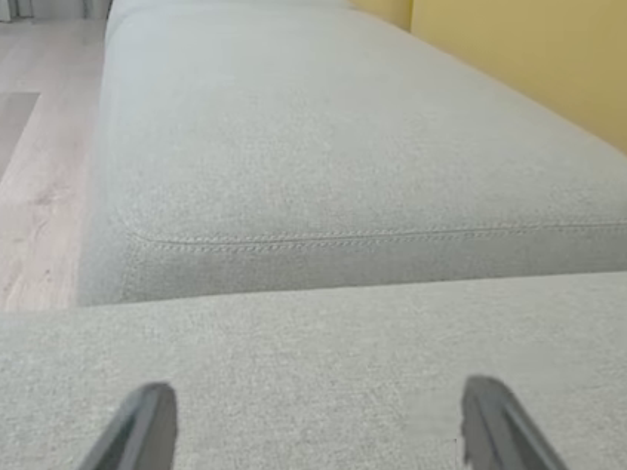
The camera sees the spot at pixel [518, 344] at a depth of 13.9 inches.
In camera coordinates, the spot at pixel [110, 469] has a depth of 3.4 inches.
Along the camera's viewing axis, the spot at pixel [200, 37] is 43.7 inches out.
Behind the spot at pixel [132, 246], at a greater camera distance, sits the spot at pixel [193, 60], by 16.0 inches.
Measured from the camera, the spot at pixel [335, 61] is 38.9 inches away.
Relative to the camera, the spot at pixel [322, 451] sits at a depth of 10.7 inches.
